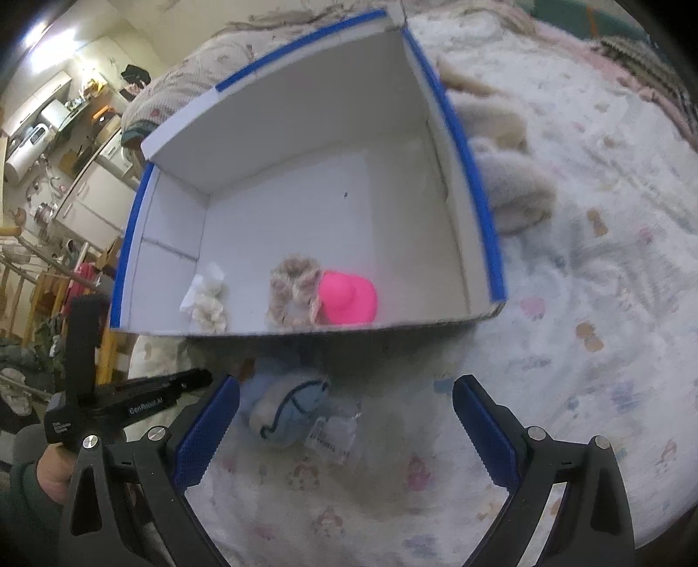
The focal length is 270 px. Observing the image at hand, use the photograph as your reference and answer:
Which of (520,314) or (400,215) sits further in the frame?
(400,215)

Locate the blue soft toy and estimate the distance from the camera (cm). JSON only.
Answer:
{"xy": [288, 410], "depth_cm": 16.1}

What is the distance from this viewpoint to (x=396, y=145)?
24.1cm

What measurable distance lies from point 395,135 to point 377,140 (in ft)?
0.069

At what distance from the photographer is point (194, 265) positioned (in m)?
0.325

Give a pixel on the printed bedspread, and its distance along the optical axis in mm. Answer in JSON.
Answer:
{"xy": [567, 305], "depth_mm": 162}

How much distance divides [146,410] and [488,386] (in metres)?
0.250

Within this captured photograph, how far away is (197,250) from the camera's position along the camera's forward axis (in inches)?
12.99

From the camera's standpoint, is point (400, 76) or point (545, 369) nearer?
point (545, 369)

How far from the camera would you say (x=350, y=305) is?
202 millimetres

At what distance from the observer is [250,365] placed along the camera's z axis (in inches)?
9.79

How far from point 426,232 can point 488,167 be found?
0.257ft

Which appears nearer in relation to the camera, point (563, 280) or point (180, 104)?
point (563, 280)

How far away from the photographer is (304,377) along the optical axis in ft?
0.556

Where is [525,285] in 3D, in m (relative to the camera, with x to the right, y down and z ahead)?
(0.146, -0.014, 0.185)

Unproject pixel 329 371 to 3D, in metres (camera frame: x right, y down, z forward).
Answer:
(-0.015, 0.057, 0.219)

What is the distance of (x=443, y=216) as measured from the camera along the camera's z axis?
8.33 inches

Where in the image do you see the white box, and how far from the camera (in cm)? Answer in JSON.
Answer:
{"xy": [306, 209], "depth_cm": 26.8}

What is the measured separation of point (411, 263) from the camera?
8.50 inches

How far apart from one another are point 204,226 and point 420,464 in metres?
0.390
